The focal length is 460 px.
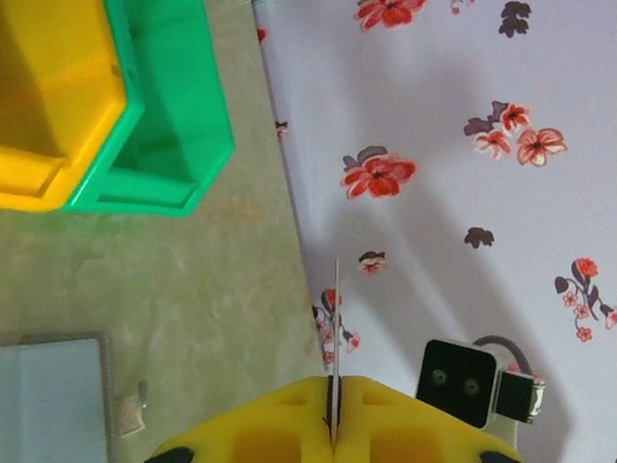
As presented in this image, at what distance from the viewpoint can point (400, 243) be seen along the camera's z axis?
704mm

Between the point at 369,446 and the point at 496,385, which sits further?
the point at 496,385

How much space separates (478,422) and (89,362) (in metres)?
0.21

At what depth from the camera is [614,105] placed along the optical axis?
0.63 metres

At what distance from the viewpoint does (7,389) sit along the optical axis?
0.684 ft

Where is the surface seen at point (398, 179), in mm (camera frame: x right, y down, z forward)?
(142, -82, 711)

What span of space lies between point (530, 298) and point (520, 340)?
0.06 m

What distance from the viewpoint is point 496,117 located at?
674mm

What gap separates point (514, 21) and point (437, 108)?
171 mm

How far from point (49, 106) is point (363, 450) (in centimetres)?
22.6

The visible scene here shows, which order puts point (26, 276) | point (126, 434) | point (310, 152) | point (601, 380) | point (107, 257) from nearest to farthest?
point (26, 276), point (126, 434), point (107, 257), point (601, 380), point (310, 152)

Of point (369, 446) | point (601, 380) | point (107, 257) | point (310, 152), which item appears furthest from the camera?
point (310, 152)

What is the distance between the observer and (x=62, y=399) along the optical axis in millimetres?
234

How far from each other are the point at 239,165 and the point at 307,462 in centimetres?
50.1

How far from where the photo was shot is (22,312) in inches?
9.23

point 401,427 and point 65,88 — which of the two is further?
point 65,88

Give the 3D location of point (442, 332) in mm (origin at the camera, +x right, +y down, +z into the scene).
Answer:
(202, 152, 678)

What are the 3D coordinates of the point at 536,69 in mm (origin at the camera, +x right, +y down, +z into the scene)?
(341, -243, 661)

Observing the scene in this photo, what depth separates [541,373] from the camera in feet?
2.09

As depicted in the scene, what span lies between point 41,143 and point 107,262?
3.88 inches

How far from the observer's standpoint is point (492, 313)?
2.165 feet

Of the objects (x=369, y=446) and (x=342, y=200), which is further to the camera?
(x=342, y=200)

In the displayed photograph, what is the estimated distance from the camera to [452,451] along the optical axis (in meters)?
0.06
